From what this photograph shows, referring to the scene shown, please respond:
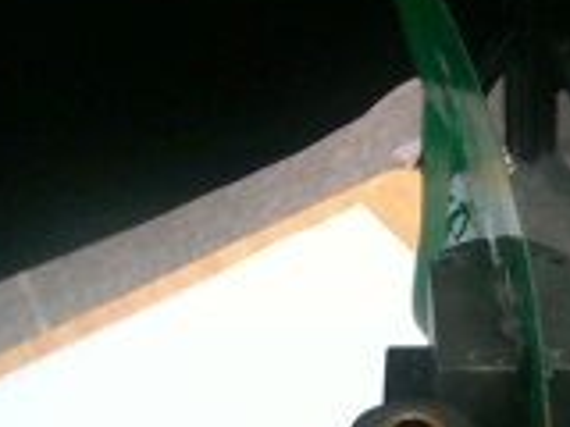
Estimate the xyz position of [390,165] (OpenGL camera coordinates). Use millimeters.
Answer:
(218, 98, -1582)

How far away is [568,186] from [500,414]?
148.8cm

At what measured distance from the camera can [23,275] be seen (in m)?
1.543

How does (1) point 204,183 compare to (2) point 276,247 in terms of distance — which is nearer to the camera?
(2) point 276,247

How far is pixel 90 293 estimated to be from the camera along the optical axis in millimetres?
1473

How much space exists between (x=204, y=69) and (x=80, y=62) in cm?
20.0

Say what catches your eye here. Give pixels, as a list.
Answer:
- thin packet [461, 169]

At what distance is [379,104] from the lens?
173.6 centimetres

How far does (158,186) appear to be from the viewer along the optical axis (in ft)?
4.752

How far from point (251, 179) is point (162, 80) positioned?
1.241ft

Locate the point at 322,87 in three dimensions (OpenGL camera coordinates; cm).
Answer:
(7.6, 23.6, -147.8)

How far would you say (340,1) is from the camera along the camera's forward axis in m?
1.364

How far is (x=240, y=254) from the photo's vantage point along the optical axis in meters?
0.513

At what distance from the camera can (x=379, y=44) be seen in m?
1.468

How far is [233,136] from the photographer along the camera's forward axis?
145.5cm

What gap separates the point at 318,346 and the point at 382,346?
0.036 m

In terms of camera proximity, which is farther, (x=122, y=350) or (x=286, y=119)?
(x=286, y=119)

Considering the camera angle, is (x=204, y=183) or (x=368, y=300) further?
(x=204, y=183)
